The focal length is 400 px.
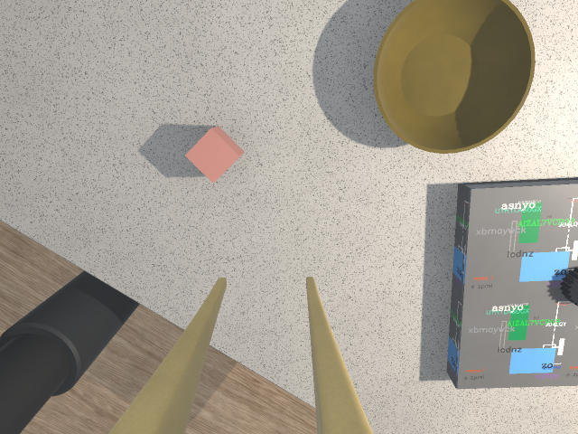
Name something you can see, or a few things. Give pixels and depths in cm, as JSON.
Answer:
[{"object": "book", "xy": [514, 285], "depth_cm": 36.5}, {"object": "bowl", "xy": [453, 72], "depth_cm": 33.8}, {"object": "cube", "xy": [214, 154], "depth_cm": 33.4}]

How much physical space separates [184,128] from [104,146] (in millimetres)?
78

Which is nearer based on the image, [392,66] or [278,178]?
[392,66]

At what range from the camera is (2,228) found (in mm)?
1143

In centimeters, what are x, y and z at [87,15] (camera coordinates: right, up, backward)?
(-17.3, 17.2, -33.8)

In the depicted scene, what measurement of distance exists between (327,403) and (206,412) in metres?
1.39

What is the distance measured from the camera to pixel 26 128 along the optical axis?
14.37 inches

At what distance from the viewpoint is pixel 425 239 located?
384 millimetres

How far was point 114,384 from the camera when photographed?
128.0cm

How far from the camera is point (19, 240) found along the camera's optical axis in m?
1.15

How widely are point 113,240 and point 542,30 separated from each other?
0.43 metres

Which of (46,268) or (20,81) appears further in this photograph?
(46,268)

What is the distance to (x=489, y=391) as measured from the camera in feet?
1.41

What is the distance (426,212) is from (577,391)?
0.27 m

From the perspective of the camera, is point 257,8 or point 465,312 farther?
point 465,312

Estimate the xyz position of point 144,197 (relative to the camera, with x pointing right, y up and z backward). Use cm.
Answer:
(-13.9, 1.9, -38.0)

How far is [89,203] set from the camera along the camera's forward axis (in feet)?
1.26

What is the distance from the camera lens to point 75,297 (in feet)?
1.50
